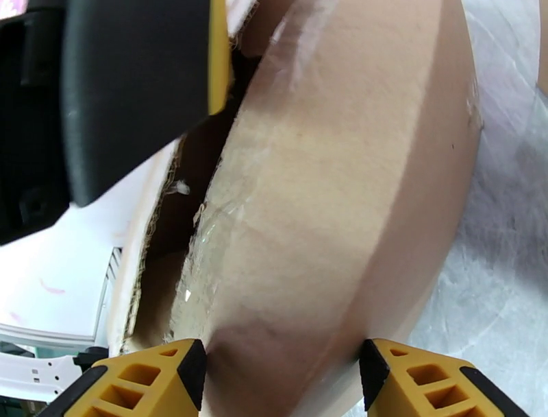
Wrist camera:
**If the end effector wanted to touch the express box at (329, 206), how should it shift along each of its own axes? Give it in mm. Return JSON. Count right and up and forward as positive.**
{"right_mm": 10, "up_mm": 51, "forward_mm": 10}

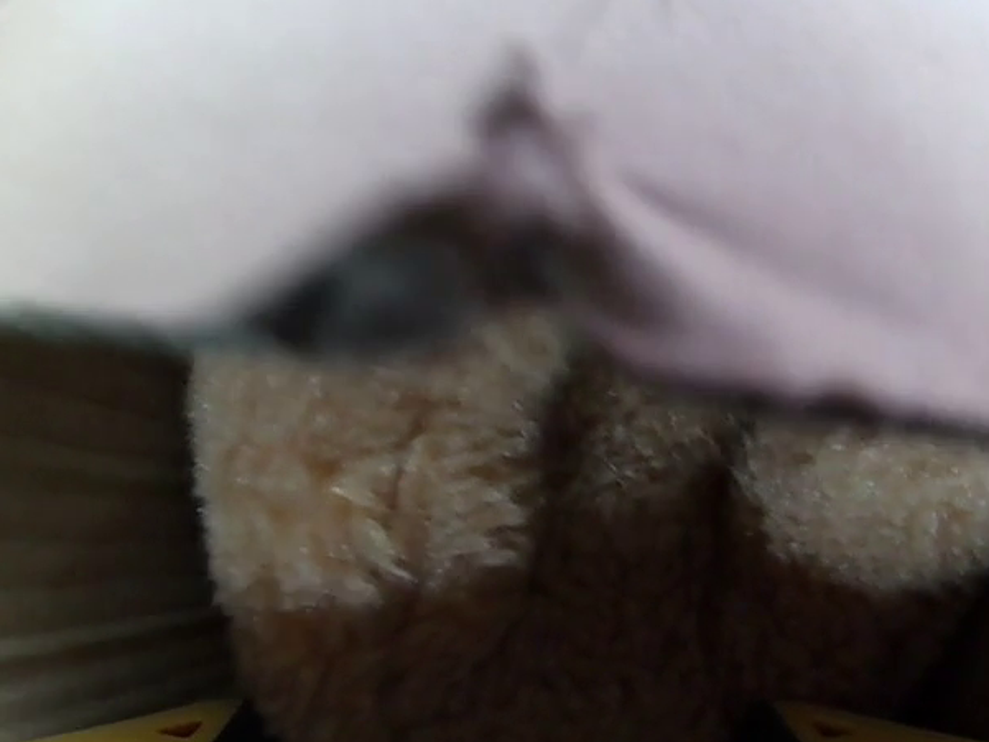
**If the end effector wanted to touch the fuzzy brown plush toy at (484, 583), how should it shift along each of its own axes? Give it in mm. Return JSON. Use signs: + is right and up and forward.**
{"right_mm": -4, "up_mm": 32, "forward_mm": -1}

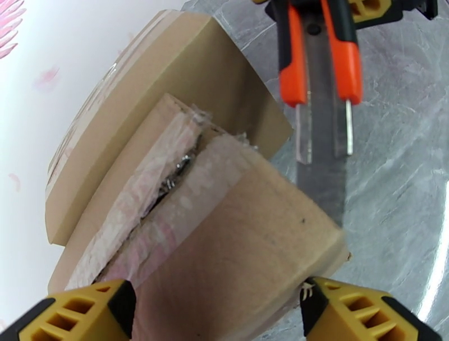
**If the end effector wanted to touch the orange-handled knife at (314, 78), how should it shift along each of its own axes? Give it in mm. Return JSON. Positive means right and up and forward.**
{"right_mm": 31, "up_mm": 81, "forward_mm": 21}

